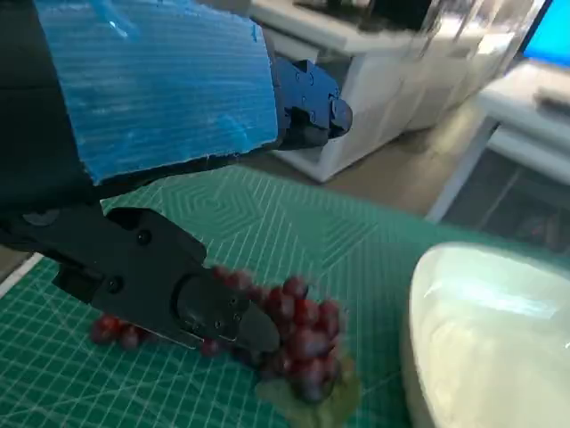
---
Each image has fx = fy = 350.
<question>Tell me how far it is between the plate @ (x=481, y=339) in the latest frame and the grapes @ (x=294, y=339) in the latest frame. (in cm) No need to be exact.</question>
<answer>About 20 centimetres.</answer>
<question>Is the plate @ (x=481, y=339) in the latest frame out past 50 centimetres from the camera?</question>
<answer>No.</answer>
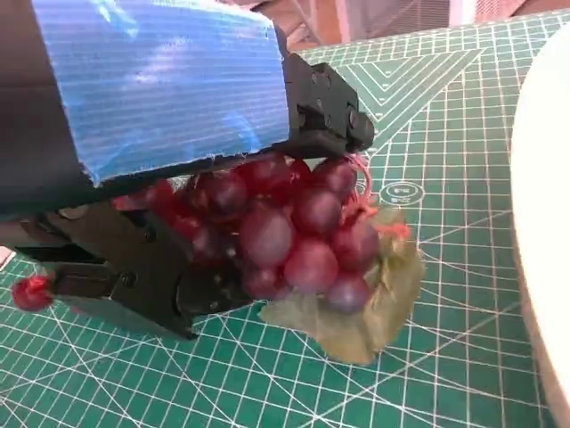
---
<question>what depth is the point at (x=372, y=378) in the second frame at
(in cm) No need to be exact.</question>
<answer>Estimated at 12 centimetres.</answer>
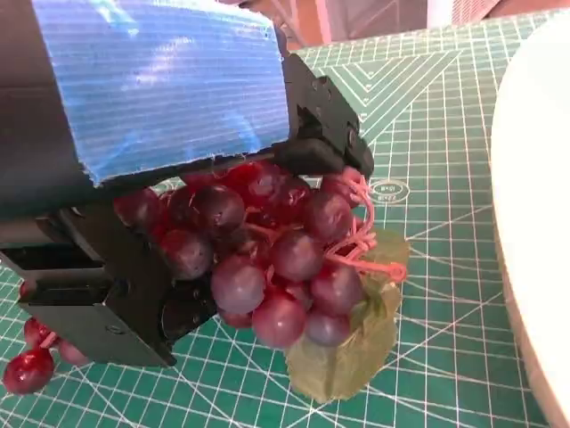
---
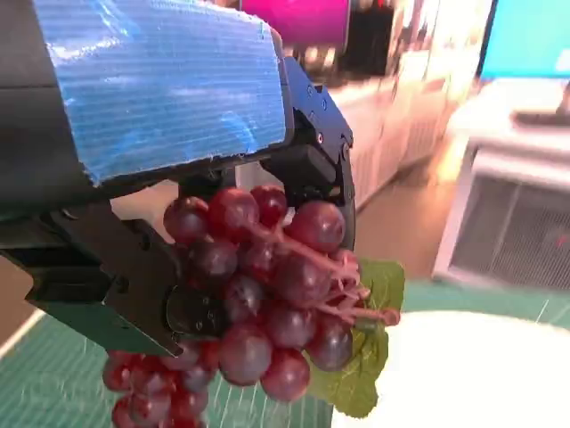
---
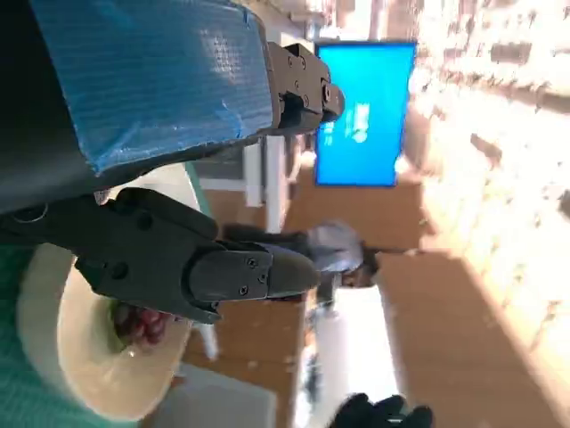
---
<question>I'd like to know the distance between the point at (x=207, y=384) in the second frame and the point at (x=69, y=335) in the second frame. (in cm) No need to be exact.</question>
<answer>That's roughly 9 centimetres.</answer>
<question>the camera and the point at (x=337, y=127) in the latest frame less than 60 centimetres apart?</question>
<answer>No.</answer>
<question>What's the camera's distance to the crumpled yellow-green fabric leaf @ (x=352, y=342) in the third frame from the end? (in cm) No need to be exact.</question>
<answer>12 centimetres, roughly.</answer>
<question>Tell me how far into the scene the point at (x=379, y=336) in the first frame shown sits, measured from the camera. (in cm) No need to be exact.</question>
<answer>About 29 centimetres.</answer>
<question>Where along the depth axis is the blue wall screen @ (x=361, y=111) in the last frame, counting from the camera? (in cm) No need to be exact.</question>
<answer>It's about 113 centimetres away.</answer>
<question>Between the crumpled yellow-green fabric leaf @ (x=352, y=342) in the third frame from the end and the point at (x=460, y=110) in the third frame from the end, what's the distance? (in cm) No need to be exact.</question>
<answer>My estimate is 15 centimetres.</answer>
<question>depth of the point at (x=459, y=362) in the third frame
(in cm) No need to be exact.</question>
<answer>It's about 12 centimetres away.</answer>
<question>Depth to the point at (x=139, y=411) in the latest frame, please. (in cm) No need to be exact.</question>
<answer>29 centimetres, roughly.</answer>
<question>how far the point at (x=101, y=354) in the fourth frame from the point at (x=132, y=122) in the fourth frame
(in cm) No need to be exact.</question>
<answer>They're about 32 centimetres apart.</answer>
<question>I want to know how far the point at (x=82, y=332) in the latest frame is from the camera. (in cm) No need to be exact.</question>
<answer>29 centimetres or so.</answer>
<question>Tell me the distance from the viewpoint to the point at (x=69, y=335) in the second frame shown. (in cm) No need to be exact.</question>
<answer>Roughly 17 centimetres.</answer>
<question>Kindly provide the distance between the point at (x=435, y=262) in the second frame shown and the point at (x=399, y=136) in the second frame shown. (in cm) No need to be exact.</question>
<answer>They're about 8 centimetres apart.</answer>
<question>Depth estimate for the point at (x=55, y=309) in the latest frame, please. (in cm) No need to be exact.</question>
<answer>Estimated at 21 centimetres.</answer>
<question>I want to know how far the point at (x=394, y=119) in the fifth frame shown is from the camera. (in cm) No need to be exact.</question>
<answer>114 centimetres or so.</answer>
